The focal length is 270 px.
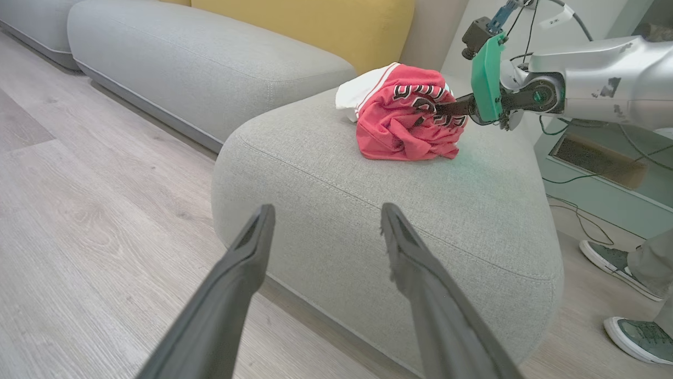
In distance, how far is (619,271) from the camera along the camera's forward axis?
0.89m

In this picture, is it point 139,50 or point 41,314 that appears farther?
point 139,50

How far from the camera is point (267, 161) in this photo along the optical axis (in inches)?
16.15

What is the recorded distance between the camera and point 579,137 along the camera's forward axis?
1.18 metres

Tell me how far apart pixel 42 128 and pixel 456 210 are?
1.29 m

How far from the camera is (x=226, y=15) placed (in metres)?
1.34

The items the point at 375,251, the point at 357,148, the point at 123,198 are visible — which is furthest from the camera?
the point at 123,198

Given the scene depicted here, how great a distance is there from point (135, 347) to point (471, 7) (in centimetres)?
171.0

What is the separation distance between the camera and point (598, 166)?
3.881 feet

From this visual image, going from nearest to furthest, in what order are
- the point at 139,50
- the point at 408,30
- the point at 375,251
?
the point at 375,251
the point at 139,50
the point at 408,30

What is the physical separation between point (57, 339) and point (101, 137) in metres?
0.72

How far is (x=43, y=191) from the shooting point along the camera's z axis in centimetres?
66.2

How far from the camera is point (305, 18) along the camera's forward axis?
1.14 metres

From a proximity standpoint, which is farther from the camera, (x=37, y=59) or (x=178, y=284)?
(x=37, y=59)

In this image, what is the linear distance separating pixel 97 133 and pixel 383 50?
44.12 inches

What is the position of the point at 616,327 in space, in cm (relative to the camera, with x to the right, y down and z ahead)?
(73.5, 36.5, 67.5)

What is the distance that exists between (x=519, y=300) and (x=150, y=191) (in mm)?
869

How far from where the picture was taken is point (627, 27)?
0.94 m

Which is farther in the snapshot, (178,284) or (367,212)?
(178,284)

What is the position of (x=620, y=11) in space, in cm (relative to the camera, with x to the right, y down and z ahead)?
(116.0, -72.2, 99.1)

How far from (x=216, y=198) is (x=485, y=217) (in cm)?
43.6

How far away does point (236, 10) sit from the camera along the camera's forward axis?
1.30m

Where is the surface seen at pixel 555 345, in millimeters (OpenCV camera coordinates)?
(528, 376, 636)
